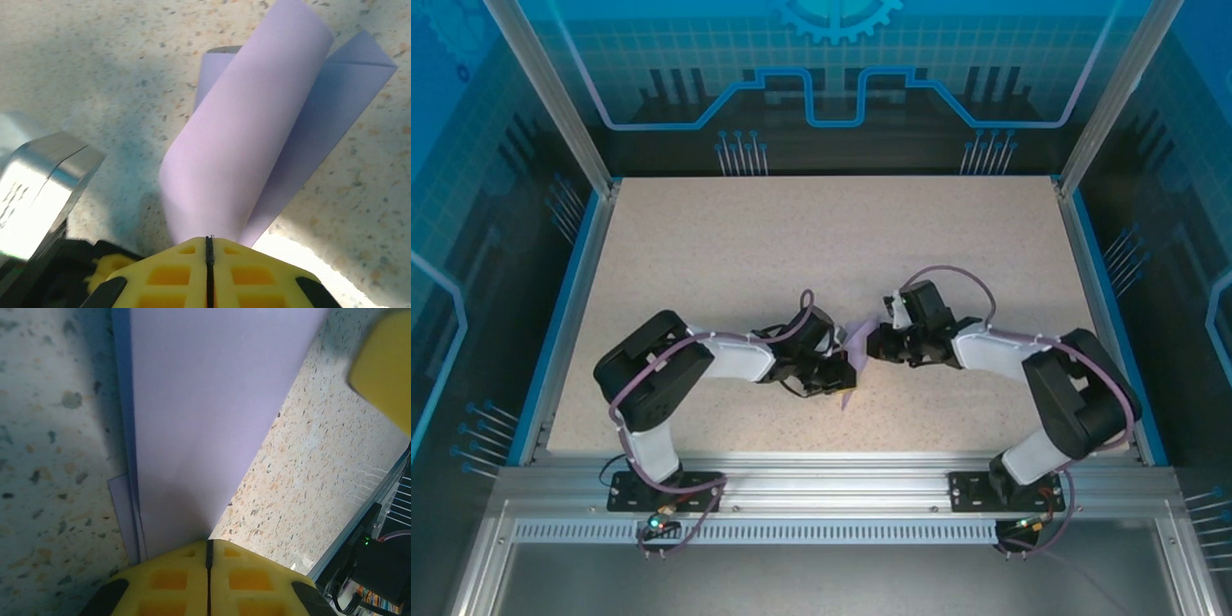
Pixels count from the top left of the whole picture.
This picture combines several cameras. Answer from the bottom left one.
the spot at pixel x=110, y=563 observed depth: 6.6 centimetres
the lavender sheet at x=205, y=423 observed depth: 6.2 centimetres
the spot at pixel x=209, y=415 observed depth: 6.1 centimetres
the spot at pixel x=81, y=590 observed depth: 6.2 centimetres
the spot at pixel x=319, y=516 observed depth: 19.2 centimetres
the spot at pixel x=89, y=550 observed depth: 6.0 centimetres
